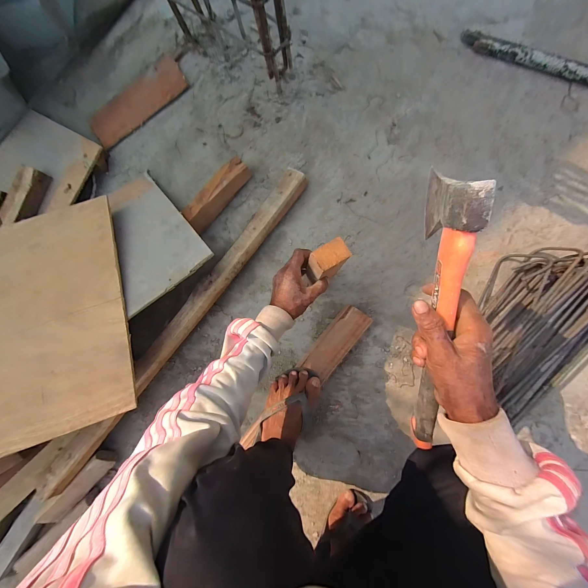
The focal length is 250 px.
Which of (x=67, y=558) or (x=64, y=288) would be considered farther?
(x=64, y=288)

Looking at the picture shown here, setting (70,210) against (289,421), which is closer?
(289,421)

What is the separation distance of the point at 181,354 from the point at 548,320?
0.838m

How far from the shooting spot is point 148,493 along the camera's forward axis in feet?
0.646

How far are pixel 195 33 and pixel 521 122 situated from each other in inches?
35.96

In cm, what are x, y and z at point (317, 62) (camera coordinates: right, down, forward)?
(6.5, -63.9, 69.0)

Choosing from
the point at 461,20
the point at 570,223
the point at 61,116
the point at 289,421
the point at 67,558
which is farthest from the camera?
the point at 61,116

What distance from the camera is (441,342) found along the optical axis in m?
0.257

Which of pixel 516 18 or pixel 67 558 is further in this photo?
pixel 516 18

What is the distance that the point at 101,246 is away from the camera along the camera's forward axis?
56.6 centimetres

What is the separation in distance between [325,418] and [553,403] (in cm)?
52.7

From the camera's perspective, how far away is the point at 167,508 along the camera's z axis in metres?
0.195

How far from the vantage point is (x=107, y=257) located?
55.5 cm

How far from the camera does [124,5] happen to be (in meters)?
0.781

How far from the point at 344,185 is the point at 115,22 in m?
0.902

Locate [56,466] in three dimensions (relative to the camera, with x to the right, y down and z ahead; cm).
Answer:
(-56.2, 40.8, 59.1)

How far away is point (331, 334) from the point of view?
594mm

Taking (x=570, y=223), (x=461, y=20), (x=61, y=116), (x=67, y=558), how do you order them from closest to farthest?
(x=67, y=558) < (x=570, y=223) < (x=461, y=20) < (x=61, y=116)

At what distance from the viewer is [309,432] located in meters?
0.634

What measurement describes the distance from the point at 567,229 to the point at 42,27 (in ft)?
5.086

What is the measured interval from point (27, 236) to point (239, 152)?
550 mm

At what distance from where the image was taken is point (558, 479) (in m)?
0.216

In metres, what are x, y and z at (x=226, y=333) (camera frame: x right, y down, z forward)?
(-0.119, 0.070, 0.440)
